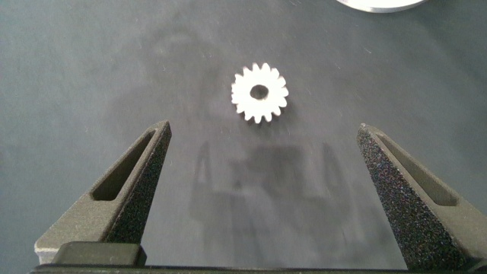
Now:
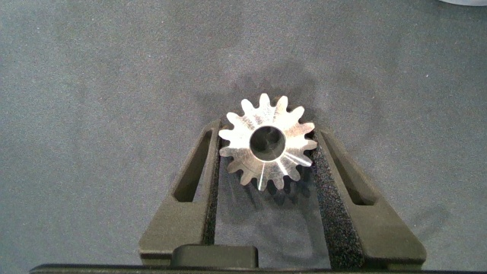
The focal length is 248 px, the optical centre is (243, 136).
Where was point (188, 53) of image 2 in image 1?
[224, 51]
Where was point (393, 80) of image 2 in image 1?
[347, 55]
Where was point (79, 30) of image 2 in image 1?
[161, 44]
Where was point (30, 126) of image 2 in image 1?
[129, 101]
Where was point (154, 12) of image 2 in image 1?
[204, 30]
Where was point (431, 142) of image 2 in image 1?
[379, 90]
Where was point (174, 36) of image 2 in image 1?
[215, 42]
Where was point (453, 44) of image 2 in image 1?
[378, 32]
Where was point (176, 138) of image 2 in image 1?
[218, 100]
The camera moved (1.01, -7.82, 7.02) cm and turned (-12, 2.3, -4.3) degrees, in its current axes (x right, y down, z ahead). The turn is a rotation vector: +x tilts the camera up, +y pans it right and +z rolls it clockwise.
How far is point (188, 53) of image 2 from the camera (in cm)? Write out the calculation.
In image 1: (224, 51)
Lens distortion: small
With the camera's turn undone = (224, 51) rotated by (12, -2.3, 4.3) degrees = (221, -15)
Disparity in y = -15 - 53 = -68 px
Pixels from centre = -15 - 136 = -151 px
Depth = (focal length × move down - pixels from centre × move ahead) / disparity = (248 × (-7.82) - (-151) × 7.02) / (-68) = (-1939.36 - (-1060.02)) / (-68) = -879.34 / (-68) = 12.9 cm
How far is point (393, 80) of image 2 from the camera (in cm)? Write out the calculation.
In image 1: (347, 55)
Lens distortion: small
With the camera's turn undone = (347, 55) rotated by (12, -2.3, 4.3) degrees = (353, 3)
Disparity in y = 3 - 80 = -77 px
Pixels from centre = 3 - 136 = -133 px
Depth = (focal length × move down - pixels from centre × move ahead) / disparity = (248 × (-7.82) - (-133) × 7.02) / (-77) = (-1939.36 - (-933.66)) / (-77) = -1005.7 / (-77) = 13.1 cm
